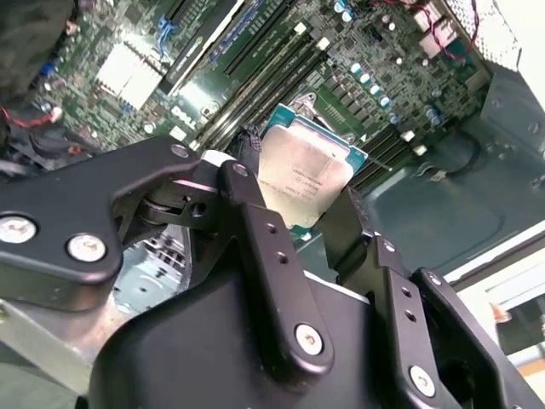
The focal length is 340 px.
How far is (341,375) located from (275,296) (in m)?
0.021

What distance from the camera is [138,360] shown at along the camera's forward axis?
0.053 metres

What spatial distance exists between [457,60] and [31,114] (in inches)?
15.35

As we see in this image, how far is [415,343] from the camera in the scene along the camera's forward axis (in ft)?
0.260

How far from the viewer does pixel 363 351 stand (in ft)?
0.256

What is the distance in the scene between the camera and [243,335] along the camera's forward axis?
0.066m

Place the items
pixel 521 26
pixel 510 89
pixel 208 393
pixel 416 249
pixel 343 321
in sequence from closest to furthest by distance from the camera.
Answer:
pixel 208 393
pixel 343 321
pixel 521 26
pixel 510 89
pixel 416 249

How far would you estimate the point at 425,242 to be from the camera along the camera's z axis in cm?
26.5

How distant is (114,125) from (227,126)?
4.44 inches

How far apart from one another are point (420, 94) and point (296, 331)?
29.7cm

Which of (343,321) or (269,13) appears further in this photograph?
(269,13)

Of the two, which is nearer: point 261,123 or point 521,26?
point 521,26

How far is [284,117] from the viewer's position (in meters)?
0.141

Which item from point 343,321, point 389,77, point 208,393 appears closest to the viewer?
point 208,393

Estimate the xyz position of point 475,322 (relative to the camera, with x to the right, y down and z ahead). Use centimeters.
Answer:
(6.2, 3.7, 10.2)

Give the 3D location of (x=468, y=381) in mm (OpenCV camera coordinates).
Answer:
(53, 48, 90)

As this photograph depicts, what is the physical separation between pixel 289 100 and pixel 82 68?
18.8 centimetres

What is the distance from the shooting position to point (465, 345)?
0.311ft

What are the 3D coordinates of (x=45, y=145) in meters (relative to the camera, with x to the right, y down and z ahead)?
(-0.224, -0.056, 0.331)

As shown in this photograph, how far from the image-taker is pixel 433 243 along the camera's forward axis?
257mm

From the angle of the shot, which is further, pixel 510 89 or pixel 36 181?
pixel 510 89

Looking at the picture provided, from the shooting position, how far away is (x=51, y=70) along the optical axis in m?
0.301

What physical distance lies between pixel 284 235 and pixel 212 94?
251mm
